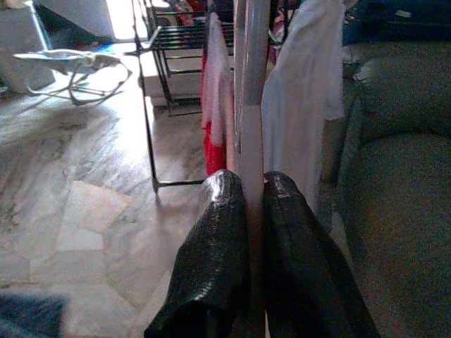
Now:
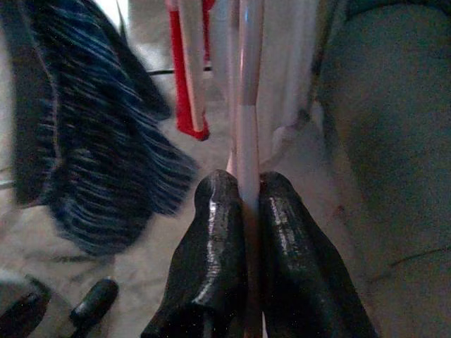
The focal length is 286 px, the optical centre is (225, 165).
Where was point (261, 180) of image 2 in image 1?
on the gripper
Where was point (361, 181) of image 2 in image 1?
[422, 318]
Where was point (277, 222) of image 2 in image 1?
on the gripper
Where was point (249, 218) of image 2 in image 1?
on the gripper
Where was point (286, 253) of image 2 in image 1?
on the gripper
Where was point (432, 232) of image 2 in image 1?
out of view
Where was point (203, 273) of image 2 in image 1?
on the gripper
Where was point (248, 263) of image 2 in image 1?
on the gripper
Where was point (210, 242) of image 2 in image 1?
on the gripper
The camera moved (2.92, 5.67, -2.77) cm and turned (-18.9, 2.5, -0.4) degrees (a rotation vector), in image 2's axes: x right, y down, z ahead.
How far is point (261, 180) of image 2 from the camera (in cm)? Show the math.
In image 1: it moves with the camera, so can't triangulate
Estimated depth ≈ 8.4 cm
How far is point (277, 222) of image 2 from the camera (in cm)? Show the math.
In image 1: it moves with the camera, so can't triangulate
Estimated depth ≈ 6.7 cm
